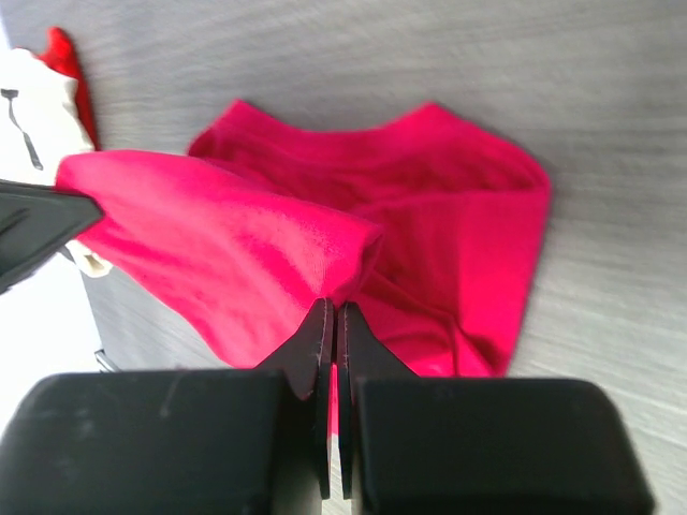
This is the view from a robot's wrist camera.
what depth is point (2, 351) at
0.687 m

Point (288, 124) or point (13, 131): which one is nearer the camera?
Point (288, 124)

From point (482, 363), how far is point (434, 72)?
0.132 m

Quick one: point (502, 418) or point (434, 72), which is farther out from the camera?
Point (434, 72)

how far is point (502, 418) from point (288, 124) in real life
0.241 m

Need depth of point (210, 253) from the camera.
0.203 m

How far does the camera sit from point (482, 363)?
0.194 m

